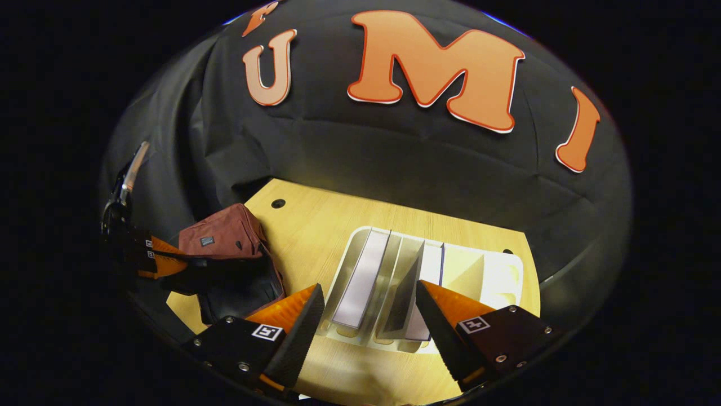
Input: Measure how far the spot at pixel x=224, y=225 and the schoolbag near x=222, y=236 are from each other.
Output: 0.040 m
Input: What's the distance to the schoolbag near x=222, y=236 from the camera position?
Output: 0.384 m
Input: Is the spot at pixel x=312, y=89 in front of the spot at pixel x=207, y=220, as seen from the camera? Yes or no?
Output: yes
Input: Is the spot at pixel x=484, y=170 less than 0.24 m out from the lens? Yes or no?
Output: no
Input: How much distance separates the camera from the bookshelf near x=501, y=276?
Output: 0.235 m
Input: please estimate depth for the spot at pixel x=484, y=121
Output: 0.268 m
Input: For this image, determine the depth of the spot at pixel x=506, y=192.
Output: 0.392 m
